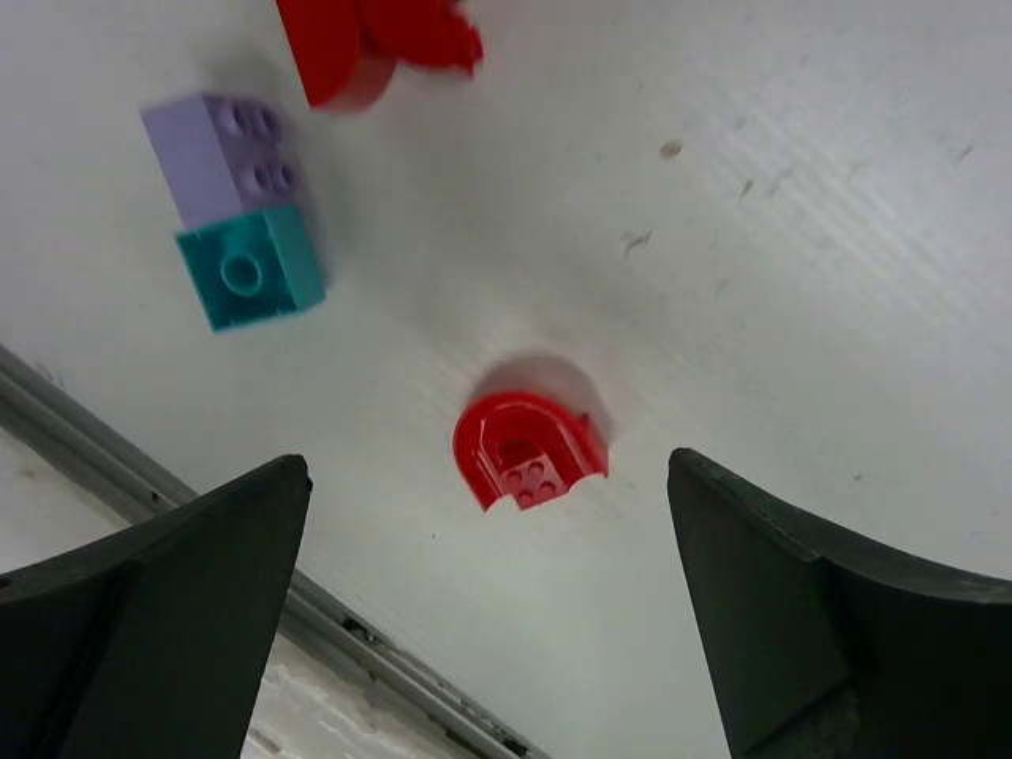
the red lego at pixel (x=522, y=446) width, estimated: 46 mm
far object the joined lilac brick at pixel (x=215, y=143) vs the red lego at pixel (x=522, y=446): The red lego
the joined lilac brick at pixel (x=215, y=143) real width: 35 mm
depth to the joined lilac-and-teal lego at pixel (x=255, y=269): 187 mm
